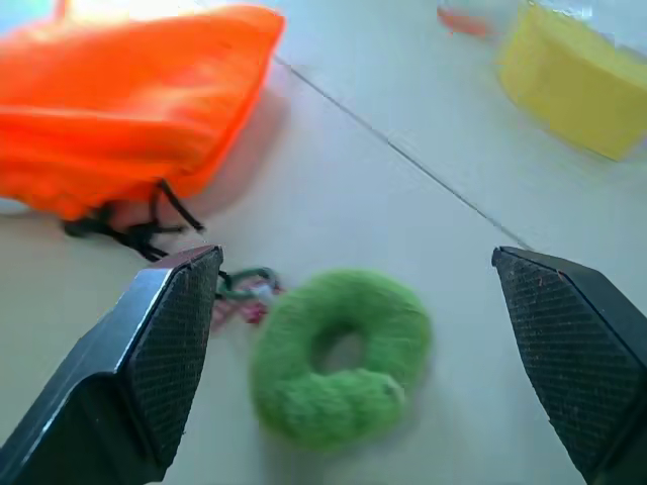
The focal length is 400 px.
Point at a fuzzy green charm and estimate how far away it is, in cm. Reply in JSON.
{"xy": [321, 411], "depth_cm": 11.0}
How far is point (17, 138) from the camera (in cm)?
14.6
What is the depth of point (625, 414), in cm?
5.9
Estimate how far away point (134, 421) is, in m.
0.060
